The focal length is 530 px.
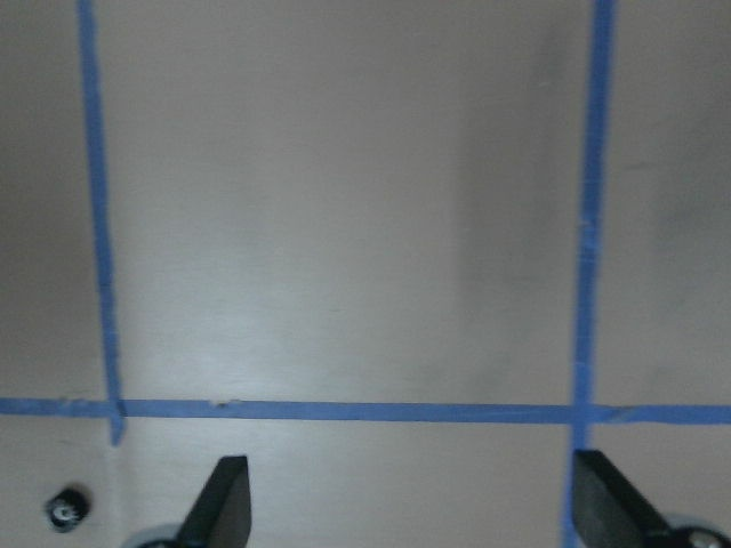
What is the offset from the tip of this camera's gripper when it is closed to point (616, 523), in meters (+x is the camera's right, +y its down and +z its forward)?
(0.044, -0.002, -0.041)

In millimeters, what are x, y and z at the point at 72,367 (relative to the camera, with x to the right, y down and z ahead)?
(-161, 51, 289)

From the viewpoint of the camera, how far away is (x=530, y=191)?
248 millimetres

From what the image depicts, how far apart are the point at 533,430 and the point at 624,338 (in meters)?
0.063

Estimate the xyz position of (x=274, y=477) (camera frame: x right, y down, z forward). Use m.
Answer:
(-0.050, 0.110, 0.287)

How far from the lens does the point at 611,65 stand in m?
0.236

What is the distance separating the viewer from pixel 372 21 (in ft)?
0.797

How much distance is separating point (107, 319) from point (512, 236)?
213 millimetres

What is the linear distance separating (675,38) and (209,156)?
8.63 inches

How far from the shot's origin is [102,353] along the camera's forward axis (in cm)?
28.5

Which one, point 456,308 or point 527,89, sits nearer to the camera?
point 527,89

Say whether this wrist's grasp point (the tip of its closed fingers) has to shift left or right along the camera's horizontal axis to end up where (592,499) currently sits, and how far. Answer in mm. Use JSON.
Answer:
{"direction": "right", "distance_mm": 44}

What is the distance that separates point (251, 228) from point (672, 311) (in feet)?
0.676

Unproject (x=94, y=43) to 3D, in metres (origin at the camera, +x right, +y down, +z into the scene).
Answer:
(-0.134, -0.112, 0.258)

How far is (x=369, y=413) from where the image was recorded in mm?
275

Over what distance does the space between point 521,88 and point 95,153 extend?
210 millimetres

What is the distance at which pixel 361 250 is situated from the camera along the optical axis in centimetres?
26.1

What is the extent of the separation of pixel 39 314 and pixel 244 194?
13.3 centimetres

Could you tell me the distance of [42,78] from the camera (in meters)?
0.264

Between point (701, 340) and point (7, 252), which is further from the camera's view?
point (7, 252)

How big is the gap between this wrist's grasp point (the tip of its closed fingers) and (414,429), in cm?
11.7

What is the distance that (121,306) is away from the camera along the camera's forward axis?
280 millimetres

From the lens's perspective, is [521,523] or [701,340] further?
[521,523]

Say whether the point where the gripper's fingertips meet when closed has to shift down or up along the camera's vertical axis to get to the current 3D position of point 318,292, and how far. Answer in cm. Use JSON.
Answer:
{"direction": "up", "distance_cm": 4.8}

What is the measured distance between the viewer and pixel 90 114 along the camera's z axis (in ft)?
0.865
